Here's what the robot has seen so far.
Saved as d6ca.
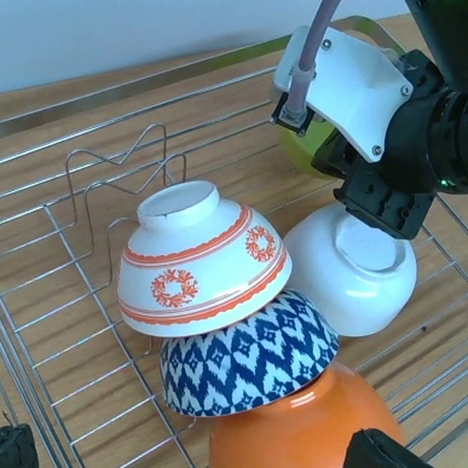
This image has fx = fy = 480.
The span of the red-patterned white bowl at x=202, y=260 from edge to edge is 10.0 cm.
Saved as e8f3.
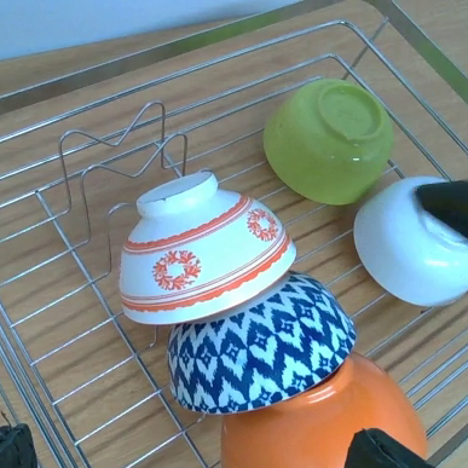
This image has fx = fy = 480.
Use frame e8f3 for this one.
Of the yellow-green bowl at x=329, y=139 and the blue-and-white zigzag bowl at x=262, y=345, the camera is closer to the blue-and-white zigzag bowl.
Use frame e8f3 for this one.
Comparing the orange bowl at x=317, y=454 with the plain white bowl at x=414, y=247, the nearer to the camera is the orange bowl.
